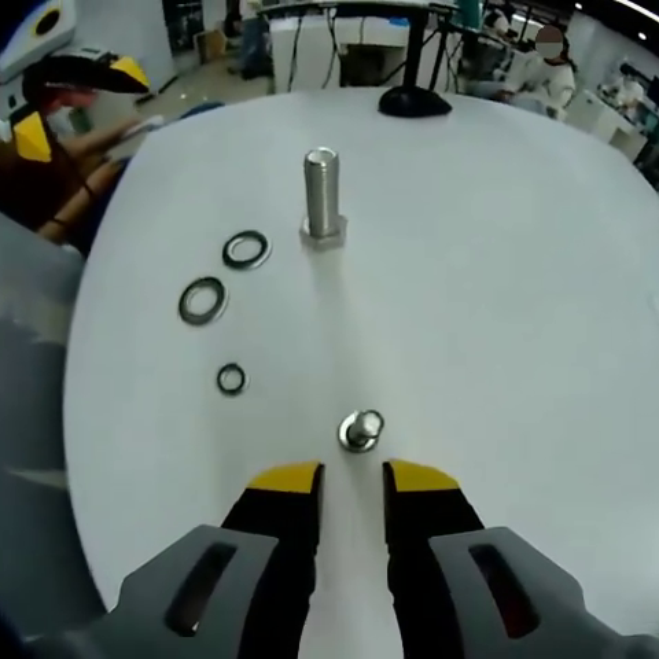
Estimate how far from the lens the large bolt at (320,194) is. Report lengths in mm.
around 153 mm
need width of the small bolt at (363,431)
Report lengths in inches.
around 0.8 in
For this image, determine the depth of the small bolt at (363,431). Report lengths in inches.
around 5.6 in
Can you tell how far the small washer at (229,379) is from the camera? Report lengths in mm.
around 154 mm
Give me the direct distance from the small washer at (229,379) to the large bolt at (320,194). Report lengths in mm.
around 117 mm
